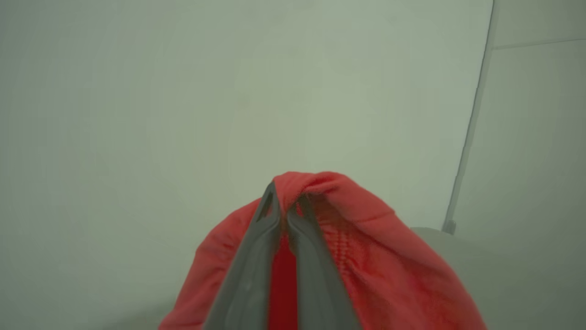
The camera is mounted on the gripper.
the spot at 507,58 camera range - 647 millimeters
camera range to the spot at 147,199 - 370 millimeters
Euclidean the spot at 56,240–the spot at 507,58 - 1169 millimeters
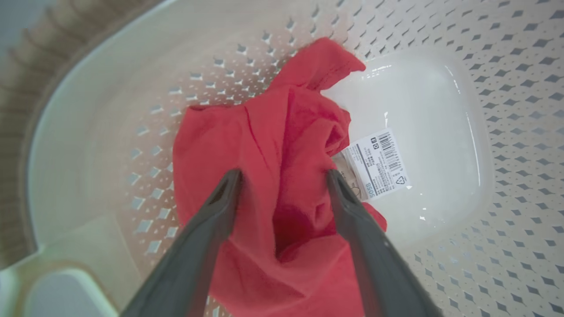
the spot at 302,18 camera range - 126 millimeters
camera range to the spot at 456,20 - 167 millimeters
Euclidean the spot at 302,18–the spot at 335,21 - 29 millimeters
